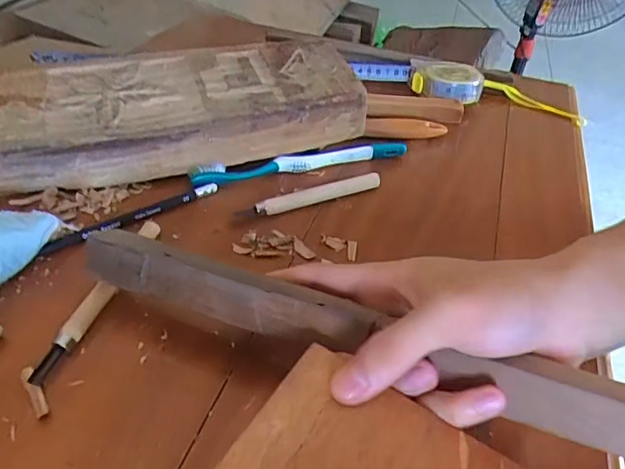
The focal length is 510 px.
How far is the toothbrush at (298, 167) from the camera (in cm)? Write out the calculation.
Opposite edges: (190, 179), (407, 147)
Actual size across the view ≈ 18.3 cm
Apparent size = √((407 − 190)² + (179 − 147)²) = 219 px
Depth = focal length × actual size / apparent size = 510 × 18.3 / 219 = 42.6 cm
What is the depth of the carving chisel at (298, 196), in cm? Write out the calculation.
Opposite edges: (234, 217), (380, 178)
Actual size across the view ≈ 11.5 cm
Apparent size = √((380 − 234)² + (217 − 178)²) = 151 px
Depth = focal length × actual size / apparent size = 510 × 11.5 / 151 = 38.8 cm
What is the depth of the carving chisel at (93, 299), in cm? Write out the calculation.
Opposite edges: (154, 221), (32, 385)
Actual size across the view ≈ 12.2 cm
Apparent size = √((154 − 32)² + (385 − 221)²) = 204 px
Depth = focal length × actual size / apparent size = 510 × 12.2 / 204 = 30.5 cm
